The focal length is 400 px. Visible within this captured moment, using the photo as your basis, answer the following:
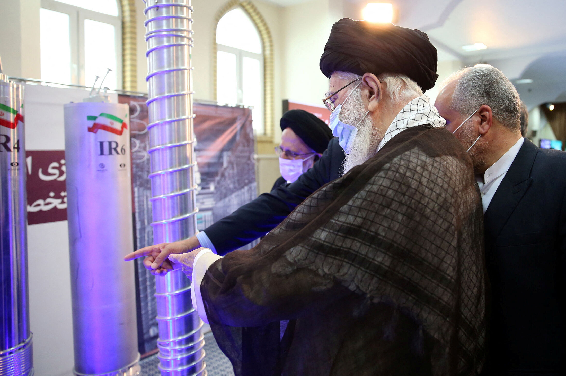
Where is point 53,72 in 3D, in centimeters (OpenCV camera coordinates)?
(-283, -142, 495)

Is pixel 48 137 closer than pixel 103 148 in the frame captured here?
No

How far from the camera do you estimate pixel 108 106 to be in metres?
2.18

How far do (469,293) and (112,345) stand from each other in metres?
2.02

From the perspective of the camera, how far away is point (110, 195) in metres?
2.23

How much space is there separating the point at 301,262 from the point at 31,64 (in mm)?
3993

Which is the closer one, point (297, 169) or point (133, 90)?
point (297, 169)

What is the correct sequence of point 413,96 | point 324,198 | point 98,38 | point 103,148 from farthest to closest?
point 98,38 → point 103,148 → point 413,96 → point 324,198

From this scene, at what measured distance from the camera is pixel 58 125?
284 centimetres

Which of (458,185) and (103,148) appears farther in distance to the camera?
(103,148)

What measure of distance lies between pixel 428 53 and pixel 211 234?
3.27 ft

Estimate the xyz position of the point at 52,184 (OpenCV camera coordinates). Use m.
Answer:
(-1.64, -0.02, 2.85)

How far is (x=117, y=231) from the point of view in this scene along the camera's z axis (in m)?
2.28

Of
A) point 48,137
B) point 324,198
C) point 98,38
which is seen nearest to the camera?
point 324,198

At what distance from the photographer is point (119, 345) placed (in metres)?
2.29

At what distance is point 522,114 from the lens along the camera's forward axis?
2529 millimetres

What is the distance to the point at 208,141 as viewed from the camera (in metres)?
3.99

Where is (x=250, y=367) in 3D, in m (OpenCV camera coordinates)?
(-0.08, 0.45, 1.00)

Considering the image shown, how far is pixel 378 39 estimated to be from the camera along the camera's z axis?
1099 millimetres

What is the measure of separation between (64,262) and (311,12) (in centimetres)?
598

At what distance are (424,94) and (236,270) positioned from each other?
736mm

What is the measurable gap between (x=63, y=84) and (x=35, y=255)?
120 cm

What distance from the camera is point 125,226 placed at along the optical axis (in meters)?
2.34
